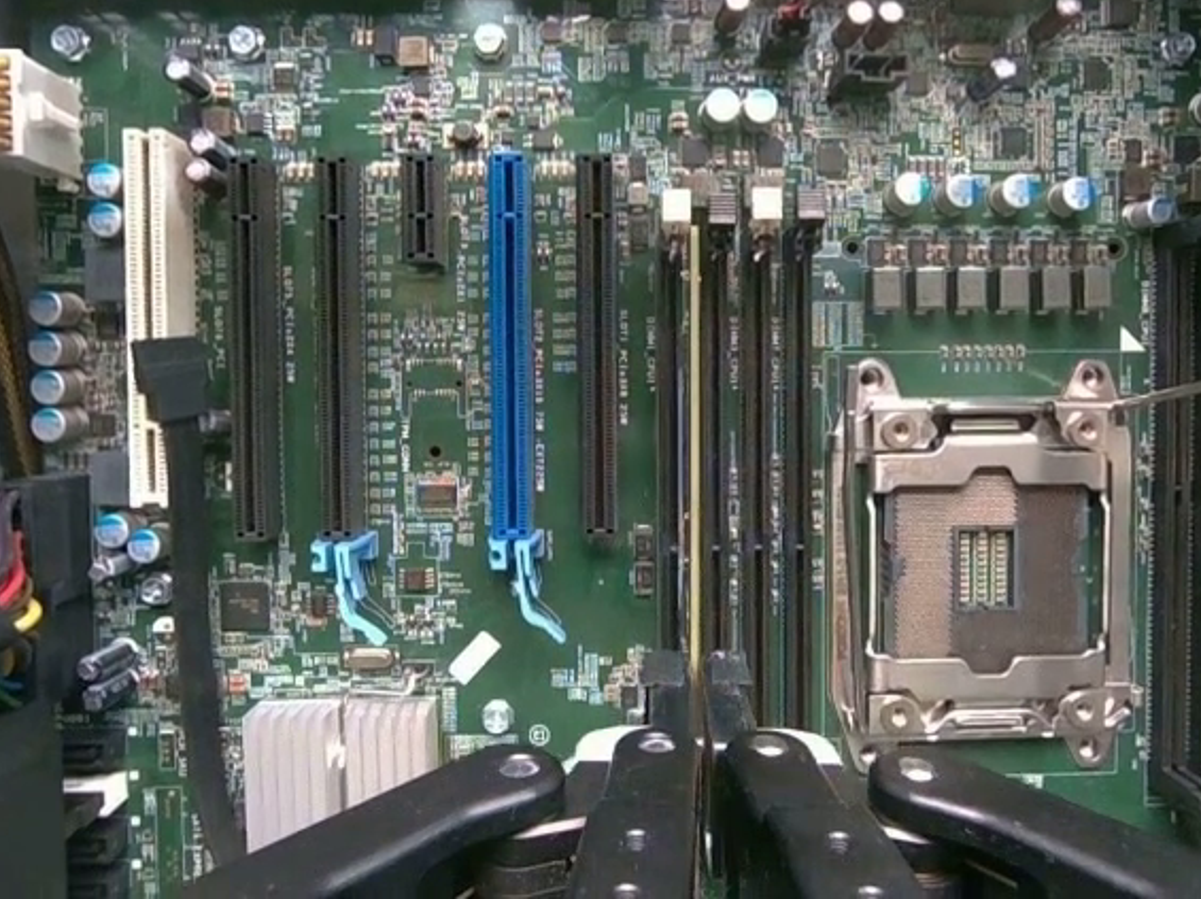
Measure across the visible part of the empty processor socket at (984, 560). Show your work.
True size: about 8.3 cm
Edges: (984, 400), (984, 738)
Size in the image = 738 - 400 = 338 px
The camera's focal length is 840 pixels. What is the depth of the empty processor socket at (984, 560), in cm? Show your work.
Distance = focal length * true size / size in the image = 840 * 8.3 / 338 = 20.6 cm
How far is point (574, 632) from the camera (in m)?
0.207
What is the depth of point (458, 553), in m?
0.205
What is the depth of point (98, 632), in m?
0.202
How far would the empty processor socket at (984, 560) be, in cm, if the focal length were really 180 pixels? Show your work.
Distance = focal length * true size / size in the image = 180 * 8.3 / 338 = 4.4 cm
